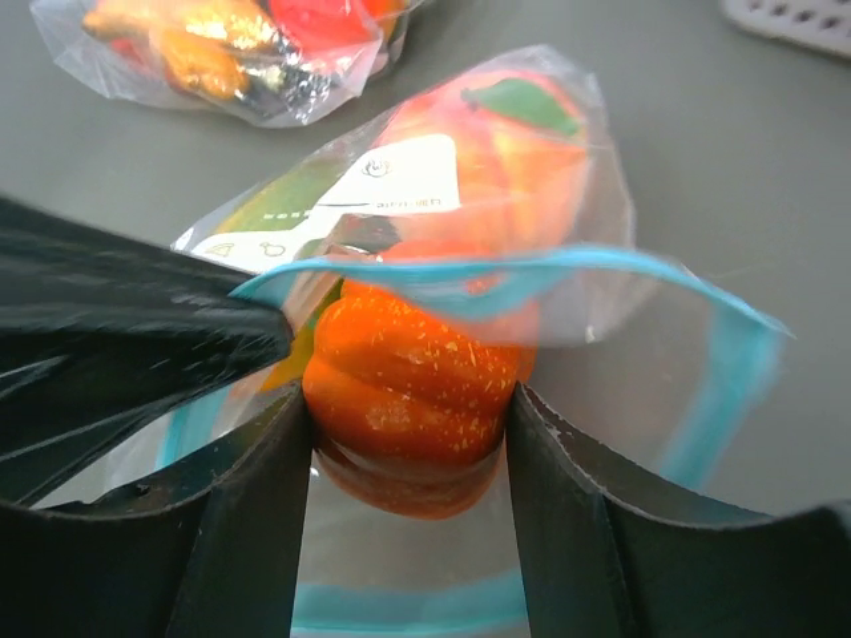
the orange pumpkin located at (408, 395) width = 50 millimeters
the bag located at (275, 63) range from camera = 254 millimeters
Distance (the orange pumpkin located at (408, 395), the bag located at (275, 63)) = 210 millimeters
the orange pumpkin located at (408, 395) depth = 117 millimeters
